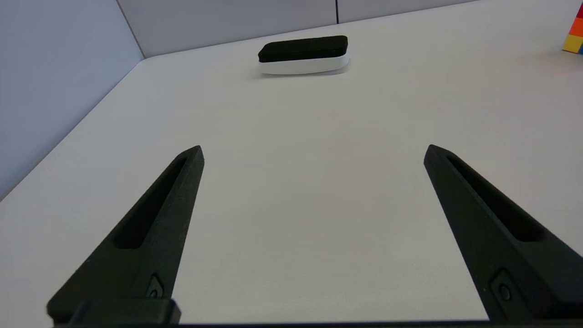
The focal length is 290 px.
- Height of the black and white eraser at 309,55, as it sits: 0.033 m
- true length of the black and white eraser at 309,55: 0.126 m
